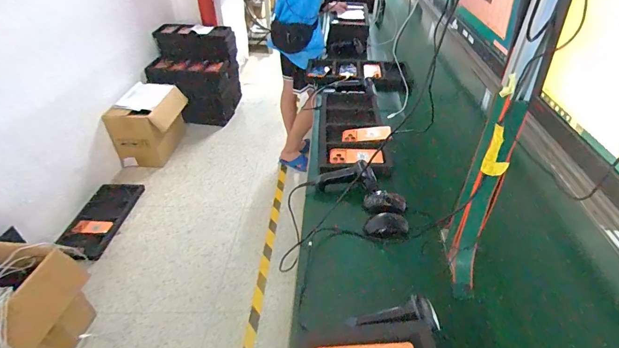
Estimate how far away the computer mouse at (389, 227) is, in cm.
84.0
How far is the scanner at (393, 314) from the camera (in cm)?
62.0
